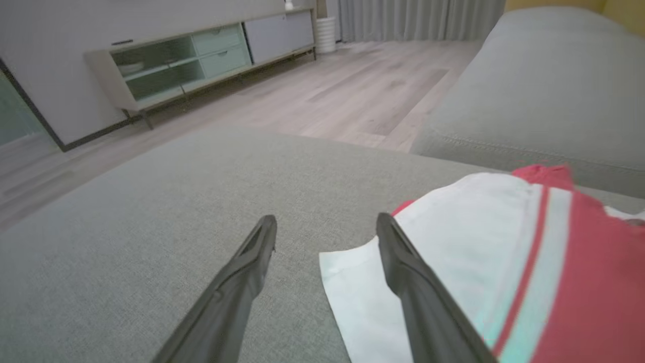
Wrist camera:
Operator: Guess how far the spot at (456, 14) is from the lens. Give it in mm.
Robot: 2689
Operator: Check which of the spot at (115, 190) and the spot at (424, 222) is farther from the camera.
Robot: spot at (115, 190)
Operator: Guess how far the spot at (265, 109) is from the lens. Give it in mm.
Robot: 1675
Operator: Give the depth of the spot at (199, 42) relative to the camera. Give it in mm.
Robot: 1727
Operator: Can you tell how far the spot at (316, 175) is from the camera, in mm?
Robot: 292
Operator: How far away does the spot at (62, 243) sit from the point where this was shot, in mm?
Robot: 266
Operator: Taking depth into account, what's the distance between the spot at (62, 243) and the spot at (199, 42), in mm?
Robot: 1969
